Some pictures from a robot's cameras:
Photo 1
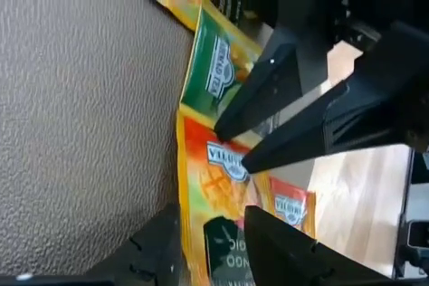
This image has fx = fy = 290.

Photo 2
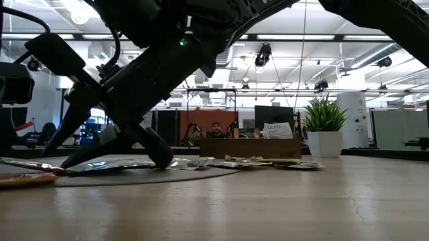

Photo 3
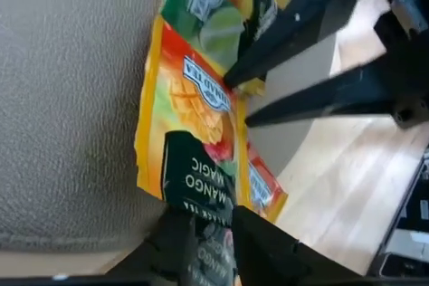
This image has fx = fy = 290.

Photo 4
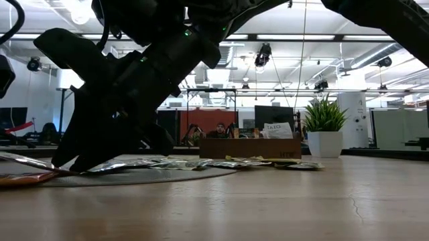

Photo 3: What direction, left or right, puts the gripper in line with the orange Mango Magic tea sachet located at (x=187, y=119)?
Left.
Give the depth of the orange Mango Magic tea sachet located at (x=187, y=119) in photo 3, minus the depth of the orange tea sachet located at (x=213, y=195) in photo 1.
-2.3cm.
